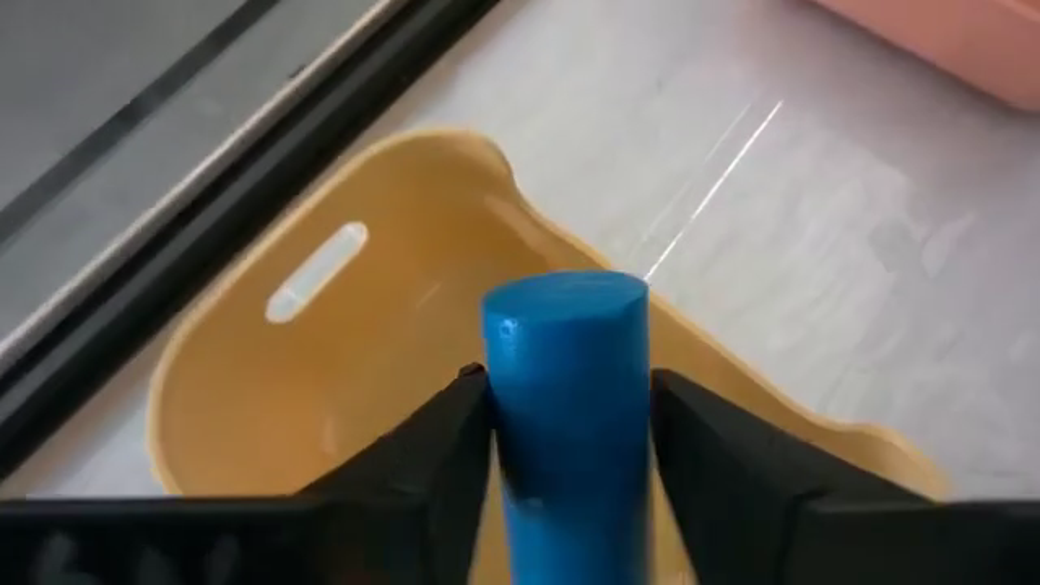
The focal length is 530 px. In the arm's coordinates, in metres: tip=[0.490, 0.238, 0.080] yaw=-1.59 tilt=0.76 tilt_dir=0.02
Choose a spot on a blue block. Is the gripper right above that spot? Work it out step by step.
Blue block: pixel (567, 405)
Where the gripper would land: (573, 389)
Offset right in the picture ≈ -0.002 m
Offset up in the picture ≈ -0.009 m
Picture right, in the arm's axes = (cos(yaw), sin(yaw)) = (cos(-1.59), sin(-1.59)) = (-0.019, -1.000)
Picture up, in the arm's axes = (-sin(yaw), cos(yaw)) = (1.000, -0.019)
Move = offset right · picture right + offset up · picture up = -0.002 · (-0.019, -1.000) + (-0.009) · (1.000, -0.019) = (-0.009, 0.002) m
New position = tip + move = (0.490, 0.238) + (-0.009, 0.002) = (0.481, 0.240) m
Length of the move = √((-0.009)² + 0.002²) = 0.009 m
Lined up (within 0.02 m)? 0.009 < 0.02, so yes
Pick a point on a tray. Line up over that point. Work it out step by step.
Tray: pixel (260, 390)
Where the gripper would land: (573, 389)
Offset right in the picture ≈ -0.075 m
Offset up in the picture ≈ 0.004 m
Picture right, in the arm's axes = (cos(yaw), sin(yaw)) = (cos(-1.59), sin(-1.59)) = (-0.019, -1.000)
Picture up, in the arm's axes = (-sin(yaw), cos(yaw)) = (1.000, -0.019)
Move = offset right · picture right + offset up · picture up = -0.075 · (-0.019, -1.000) + 0.004 · (1.000, -0.019) = (0.005, 0.075) m
New position = tip + move = (0.490, 0.238) + (0.005, 0.075) = (0.495, 0.313) m
Length of the move = √(0.005² + 0.075²) = 0.075 m
Lined up to begin with (within 0.02 m)? 0.075 ≥ 0.02, so no
